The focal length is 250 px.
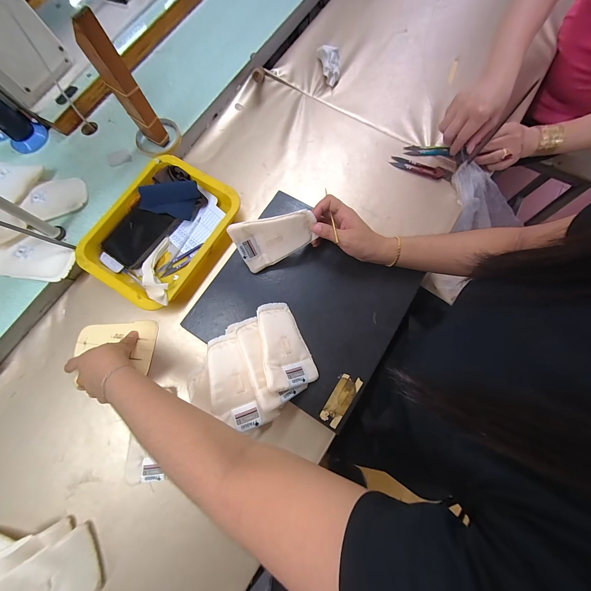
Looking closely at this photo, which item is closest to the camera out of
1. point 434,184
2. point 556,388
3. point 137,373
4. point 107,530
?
point 556,388

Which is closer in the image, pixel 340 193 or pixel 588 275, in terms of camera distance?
pixel 588 275

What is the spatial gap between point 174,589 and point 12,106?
842 mm

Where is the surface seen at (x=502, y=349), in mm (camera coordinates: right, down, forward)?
(173, 45, 211)

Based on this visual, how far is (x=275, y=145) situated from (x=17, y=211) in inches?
17.55

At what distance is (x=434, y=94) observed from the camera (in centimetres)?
54.7

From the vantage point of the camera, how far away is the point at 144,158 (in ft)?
1.581

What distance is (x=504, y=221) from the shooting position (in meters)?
0.619

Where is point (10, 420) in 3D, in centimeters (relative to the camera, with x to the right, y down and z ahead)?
(-46.2, 20.2, 41.0)

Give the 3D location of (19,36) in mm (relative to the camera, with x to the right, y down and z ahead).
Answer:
(-459, -430, 420)

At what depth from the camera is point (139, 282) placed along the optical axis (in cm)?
45.0

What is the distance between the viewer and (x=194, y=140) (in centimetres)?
52.4

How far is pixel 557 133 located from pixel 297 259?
562 millimetres

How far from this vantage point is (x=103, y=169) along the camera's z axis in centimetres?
48.5

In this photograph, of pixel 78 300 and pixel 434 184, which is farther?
pixel 434 184

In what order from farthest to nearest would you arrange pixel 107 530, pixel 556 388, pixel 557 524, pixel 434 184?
1. pixel 434 184
2. pixel 107 530
3. pixel 556 388
4. pixel 557 524

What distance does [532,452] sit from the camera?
0.148 m

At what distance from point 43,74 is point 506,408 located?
0.834 metres

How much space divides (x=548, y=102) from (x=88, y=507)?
1.238 meters

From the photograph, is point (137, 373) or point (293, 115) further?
point (293, 115)

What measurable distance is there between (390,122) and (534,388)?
561 millimetres

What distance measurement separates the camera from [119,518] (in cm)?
37.9

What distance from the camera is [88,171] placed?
1.587 feet
